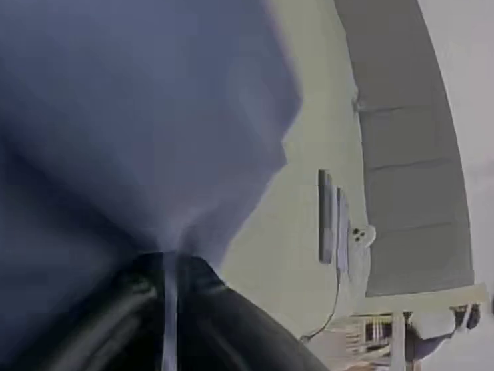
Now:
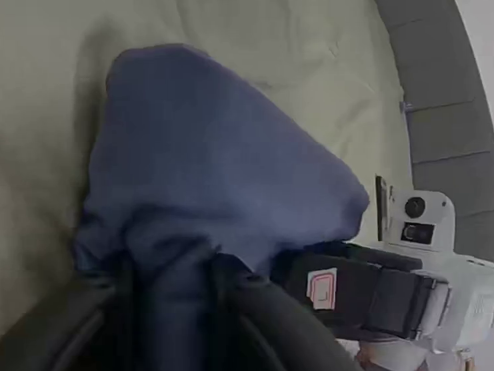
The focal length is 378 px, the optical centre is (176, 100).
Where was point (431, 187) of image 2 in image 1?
[386, 195]
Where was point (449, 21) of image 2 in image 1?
[411, 21]
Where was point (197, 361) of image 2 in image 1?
moved
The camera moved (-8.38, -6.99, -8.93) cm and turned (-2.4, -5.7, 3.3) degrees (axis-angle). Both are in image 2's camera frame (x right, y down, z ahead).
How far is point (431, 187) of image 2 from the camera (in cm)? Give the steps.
In image 1: (386, 195)
Lens distortion: too large to triangulate
Estimated depth: about 88.5 cm
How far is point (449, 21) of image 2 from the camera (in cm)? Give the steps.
In image 1: (411, 21)
Lens distortion: too large to triangulate
Estimated depth: about 100.8 cm
